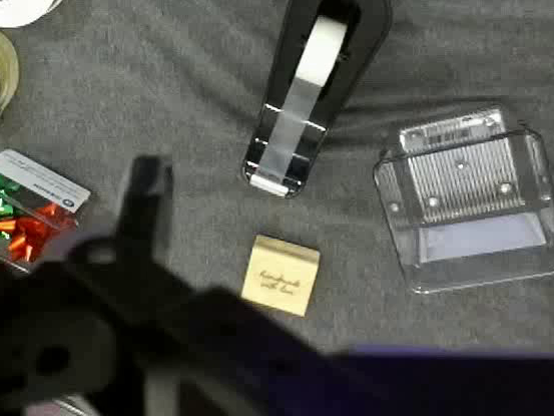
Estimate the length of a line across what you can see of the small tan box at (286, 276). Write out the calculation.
True span ≈ 5.2 cm
Edge pixels: (248, 266), (313, 284)
Apparent span = √((313 - 248)² + (284 - 266)²) = 67 px
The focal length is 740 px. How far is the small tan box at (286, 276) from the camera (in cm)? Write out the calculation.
Depth = focal length · true span / apparent span = 740 · 5.2 / 67 = 57.4 cm
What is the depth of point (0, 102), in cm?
58.3
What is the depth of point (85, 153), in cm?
59.9
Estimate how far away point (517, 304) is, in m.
0.566
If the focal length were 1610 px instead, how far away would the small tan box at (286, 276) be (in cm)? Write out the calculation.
Depth = focal length · true span / apparent span = 1610 · 5.2 / 67 = 125.0 cm
